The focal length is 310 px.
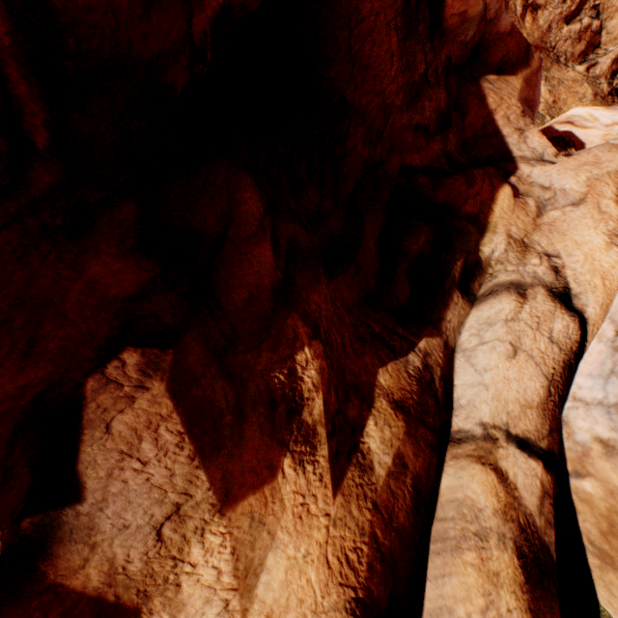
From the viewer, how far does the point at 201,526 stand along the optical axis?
251 centimetres

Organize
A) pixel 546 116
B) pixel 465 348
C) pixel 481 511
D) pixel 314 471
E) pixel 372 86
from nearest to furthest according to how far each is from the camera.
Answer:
pixel 314 471
pixel 481 511
pixel 465 348
pixel 372 86
pixel 546 116

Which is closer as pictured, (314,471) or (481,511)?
(314,471)

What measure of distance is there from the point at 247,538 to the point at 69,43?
13.3ft

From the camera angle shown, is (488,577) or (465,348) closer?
(488,577)

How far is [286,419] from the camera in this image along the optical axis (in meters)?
2.95

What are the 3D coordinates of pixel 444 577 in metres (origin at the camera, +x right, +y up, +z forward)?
(1.37, -2.71, 3.11)

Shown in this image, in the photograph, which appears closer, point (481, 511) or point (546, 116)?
point (481, 511)

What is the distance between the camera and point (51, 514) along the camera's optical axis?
220cm

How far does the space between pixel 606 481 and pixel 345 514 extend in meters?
3.62

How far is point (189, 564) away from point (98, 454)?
1.18m

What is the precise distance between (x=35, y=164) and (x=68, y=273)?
874 millimetres

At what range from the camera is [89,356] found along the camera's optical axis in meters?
2.24

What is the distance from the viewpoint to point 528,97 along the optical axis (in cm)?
726

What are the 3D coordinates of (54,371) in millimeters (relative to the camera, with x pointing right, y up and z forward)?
(-1800, -441, 2186)

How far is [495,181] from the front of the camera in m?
5.73

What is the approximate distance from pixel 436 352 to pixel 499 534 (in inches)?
83.1

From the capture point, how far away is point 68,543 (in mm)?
2236

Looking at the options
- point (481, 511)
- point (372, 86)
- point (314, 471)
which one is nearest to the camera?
point (314, 471)

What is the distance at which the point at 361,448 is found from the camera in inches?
127

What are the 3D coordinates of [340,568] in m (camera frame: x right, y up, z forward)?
(0.28, -2.29, 2.73)

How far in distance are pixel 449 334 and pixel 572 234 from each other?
2.95 m

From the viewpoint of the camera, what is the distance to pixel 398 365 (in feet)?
13.0
